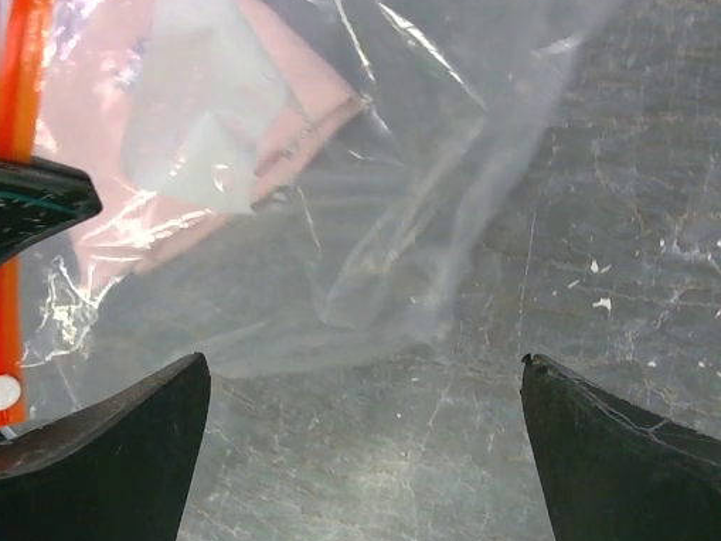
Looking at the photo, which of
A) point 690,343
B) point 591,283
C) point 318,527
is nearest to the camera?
point 690,343

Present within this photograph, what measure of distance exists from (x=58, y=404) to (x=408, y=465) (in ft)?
1.125

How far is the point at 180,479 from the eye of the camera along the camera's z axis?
12.5 centimetres

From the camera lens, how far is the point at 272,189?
46.8 cm

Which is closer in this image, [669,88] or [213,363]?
[669,88]

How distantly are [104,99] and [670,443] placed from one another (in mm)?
593

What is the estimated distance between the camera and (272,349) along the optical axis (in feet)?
1.425

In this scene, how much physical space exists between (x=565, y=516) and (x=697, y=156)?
0.315m

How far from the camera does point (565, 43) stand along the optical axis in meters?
0.405

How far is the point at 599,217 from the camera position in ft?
1.191

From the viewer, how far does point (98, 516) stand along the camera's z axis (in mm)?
87

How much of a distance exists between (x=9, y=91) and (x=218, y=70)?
1.115 ft

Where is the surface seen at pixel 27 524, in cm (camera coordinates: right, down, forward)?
(-4.3, 3.3, 6.9)

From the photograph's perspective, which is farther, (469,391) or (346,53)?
(346,53)

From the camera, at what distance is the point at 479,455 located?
0.353 m

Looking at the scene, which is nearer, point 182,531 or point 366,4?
point 182,531

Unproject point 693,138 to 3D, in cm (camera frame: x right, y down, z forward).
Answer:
(21.3, -8.5, 35.3)

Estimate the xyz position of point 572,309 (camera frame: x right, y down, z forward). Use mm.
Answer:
(138, 25, 354)

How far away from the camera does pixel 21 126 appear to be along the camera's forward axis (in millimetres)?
179

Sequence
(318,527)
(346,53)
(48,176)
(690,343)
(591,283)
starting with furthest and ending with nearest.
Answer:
(346,53), (318,527), (591,283), (690,343), (48,176)

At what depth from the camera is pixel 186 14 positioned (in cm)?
52.2

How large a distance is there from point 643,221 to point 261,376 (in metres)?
0.295

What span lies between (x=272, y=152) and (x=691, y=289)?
31.6 cm
